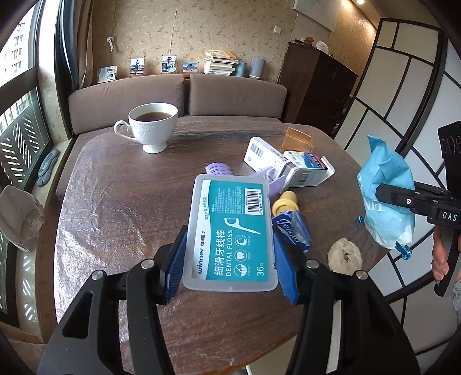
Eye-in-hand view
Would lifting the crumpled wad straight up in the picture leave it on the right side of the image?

yes

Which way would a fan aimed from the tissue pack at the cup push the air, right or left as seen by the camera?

left

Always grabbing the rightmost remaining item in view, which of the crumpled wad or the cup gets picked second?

the cup

